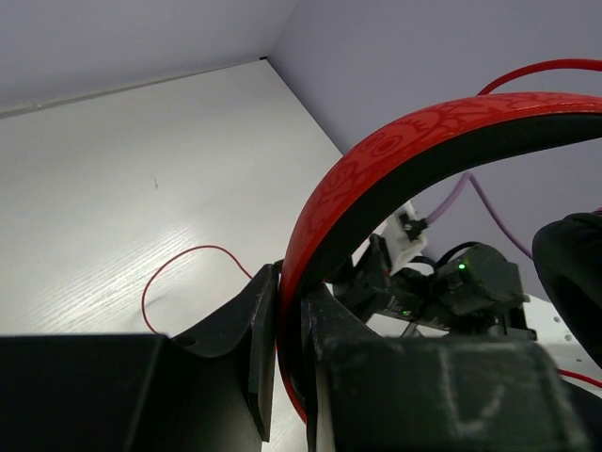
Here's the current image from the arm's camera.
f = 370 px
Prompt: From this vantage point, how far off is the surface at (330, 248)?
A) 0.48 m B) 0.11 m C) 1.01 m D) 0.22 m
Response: B

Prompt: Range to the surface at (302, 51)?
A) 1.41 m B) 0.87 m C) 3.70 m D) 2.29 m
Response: B

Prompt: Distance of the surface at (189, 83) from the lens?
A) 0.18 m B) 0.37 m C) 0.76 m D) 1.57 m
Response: C

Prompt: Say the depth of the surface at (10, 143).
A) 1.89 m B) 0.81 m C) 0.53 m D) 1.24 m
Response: C

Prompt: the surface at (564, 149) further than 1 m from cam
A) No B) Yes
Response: A

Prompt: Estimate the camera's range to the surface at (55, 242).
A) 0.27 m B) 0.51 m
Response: B

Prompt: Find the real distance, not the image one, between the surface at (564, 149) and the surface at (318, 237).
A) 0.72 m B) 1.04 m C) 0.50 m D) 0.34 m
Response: A

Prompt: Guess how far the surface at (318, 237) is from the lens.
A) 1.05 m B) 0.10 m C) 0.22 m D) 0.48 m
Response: B

